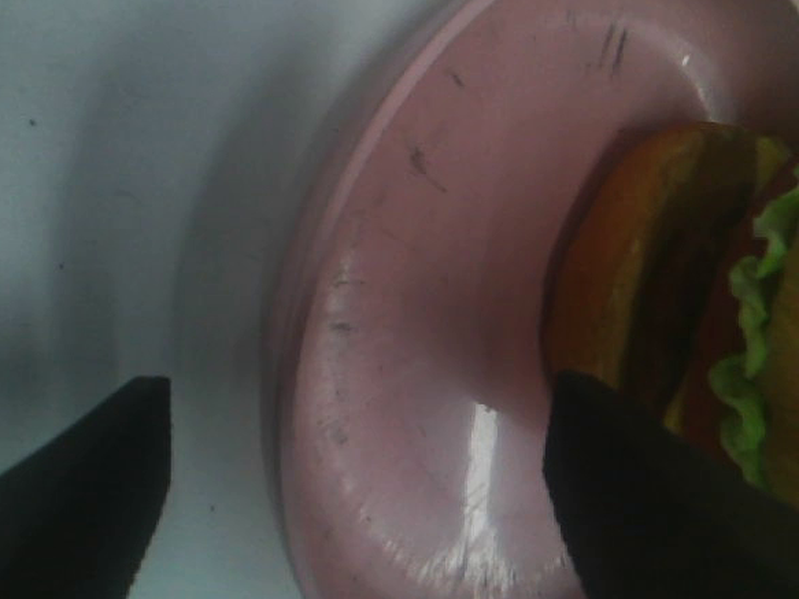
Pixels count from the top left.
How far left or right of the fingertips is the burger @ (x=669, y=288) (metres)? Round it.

0.07 m to the right

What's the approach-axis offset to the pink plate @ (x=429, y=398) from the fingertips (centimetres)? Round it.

approximately 3 cm

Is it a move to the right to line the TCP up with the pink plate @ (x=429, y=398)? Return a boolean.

true

